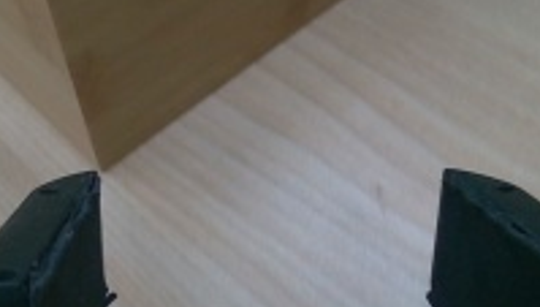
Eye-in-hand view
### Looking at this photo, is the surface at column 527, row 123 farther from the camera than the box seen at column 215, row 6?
Yes.

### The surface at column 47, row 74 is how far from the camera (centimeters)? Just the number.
14.7

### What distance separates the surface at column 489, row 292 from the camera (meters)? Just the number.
0.087

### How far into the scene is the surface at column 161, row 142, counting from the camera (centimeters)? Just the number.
17.7

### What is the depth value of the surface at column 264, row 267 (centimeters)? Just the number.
15.6

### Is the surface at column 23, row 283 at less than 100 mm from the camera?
Yes.

